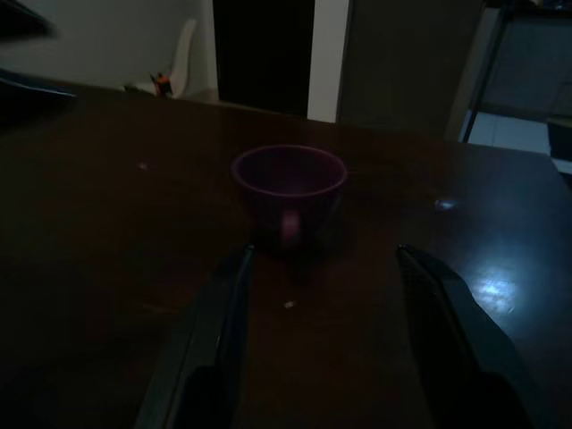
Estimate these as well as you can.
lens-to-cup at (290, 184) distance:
324 millimetres
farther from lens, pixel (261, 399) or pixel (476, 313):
pixel (261, 399)
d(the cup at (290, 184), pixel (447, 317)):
255 millimetres
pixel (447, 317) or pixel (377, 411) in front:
pixel (447, 317)
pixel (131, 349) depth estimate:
206 millimetres
